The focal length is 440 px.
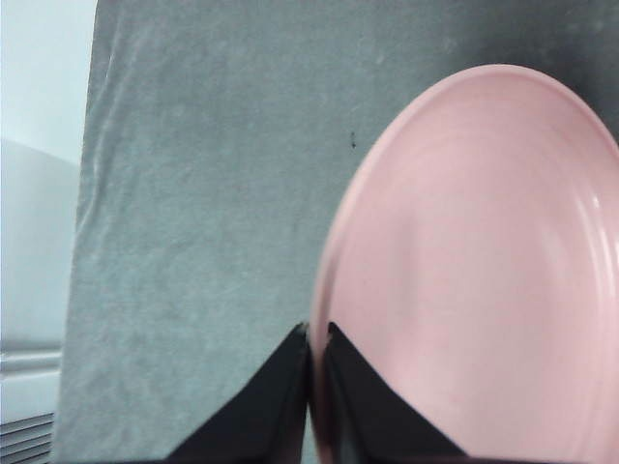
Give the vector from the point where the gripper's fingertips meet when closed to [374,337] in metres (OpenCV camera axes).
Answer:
(0.017, 0.004, 0.016)

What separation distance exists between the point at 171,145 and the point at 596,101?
42.3 cm

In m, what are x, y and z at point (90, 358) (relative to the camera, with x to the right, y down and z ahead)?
(-0.256, 0.142, 0.500)

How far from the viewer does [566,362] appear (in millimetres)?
191

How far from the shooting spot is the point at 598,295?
20.0 centimetres

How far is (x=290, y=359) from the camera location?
0.327 feet

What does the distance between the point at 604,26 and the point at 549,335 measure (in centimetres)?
31.3

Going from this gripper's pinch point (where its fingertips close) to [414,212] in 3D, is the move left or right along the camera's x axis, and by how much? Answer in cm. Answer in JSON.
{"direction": "right", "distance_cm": 3.2}

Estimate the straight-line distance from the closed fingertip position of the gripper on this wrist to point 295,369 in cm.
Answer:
2.9

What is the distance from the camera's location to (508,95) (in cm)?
15.7

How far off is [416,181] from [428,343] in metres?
0.058

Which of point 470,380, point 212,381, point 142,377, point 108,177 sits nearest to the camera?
point 470,380

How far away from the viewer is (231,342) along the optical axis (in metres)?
0.441

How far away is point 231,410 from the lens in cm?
8.0

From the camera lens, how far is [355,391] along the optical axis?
0.085 m

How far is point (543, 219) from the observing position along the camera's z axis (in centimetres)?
18.5

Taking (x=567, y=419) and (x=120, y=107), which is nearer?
(x=567, y=419)

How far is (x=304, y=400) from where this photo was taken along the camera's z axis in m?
0.104

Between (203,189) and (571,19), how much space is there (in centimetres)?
38.3

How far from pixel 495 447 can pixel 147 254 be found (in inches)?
16.65

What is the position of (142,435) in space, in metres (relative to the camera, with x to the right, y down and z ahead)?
(-0.181, 0.211, 0.459)

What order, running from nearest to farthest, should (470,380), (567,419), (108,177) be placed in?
(470,380) → (567,419) → (108,177)

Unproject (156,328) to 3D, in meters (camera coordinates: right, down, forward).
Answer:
(-0.174, 0.104, 0.476)

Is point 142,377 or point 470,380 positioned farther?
point 142,377

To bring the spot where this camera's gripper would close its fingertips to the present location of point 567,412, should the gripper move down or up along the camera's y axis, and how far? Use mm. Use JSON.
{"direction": "down", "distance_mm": 47}

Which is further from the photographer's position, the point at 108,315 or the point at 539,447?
the point at 108,315
